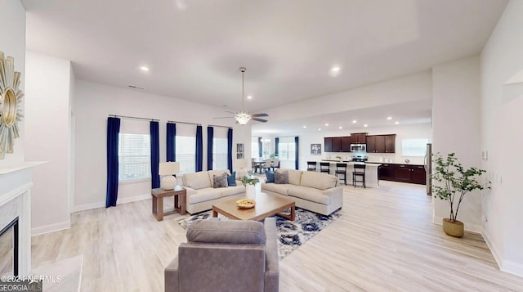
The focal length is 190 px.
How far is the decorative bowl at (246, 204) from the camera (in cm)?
348.0
